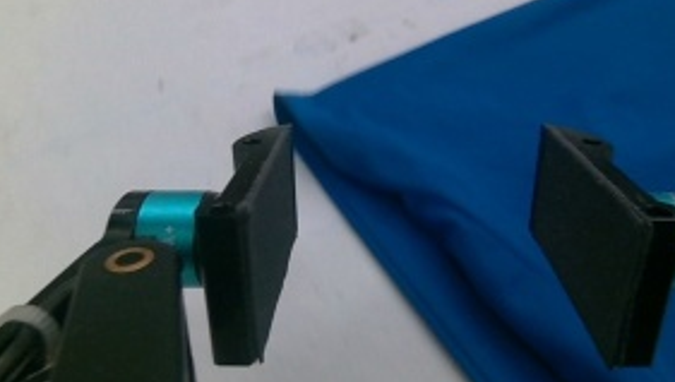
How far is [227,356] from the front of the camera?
0.09 metres

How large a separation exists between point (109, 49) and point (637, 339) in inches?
9.78

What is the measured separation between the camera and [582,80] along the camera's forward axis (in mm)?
240

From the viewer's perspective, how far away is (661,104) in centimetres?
23.1

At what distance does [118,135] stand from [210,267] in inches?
6.15

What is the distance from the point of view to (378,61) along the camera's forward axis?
0.25 m

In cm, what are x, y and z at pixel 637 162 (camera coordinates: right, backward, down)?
(12.7, -21.1, -1.2)

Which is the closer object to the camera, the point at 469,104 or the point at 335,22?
the point at 469,104

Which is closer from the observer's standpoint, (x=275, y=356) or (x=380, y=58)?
(x=275, y=356)

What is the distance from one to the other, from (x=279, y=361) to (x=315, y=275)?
0.03m

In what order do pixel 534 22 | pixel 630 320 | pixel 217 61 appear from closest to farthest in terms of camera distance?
1. pixel 630 320
2. pixel 217 61
3. pixel 534 22

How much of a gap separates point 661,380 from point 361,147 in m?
0.13

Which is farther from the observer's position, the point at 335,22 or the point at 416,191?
the point at 335,22

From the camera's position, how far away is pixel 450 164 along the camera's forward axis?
0.682ft

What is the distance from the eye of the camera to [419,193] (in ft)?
0.64

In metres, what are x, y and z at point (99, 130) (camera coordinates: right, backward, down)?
(-0.097, -0.217, -0.025)

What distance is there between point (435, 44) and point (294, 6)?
81 millimetres

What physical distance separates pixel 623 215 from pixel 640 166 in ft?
0.52

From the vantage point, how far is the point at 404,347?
167 millimetres

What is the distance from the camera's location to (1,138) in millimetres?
213

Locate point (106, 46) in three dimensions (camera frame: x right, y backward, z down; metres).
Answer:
(-0.110, -0.251, -0.069)

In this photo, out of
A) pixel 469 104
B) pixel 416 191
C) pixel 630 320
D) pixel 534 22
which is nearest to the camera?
pixel 630 320

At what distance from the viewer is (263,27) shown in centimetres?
26.4
